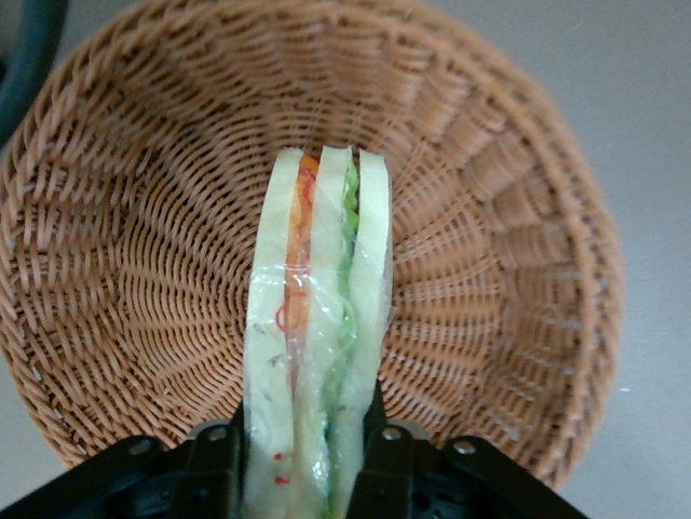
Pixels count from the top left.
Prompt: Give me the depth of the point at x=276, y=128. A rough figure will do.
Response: 21 centimetres

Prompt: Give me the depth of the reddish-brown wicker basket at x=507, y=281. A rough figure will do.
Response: 21 centimetres

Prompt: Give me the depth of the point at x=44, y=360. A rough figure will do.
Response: 22 centimetres

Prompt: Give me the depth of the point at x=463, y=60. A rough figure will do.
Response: 15 centimetres

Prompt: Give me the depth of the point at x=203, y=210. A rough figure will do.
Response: 22 centimetres

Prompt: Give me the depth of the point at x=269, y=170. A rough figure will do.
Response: 21 centimetres

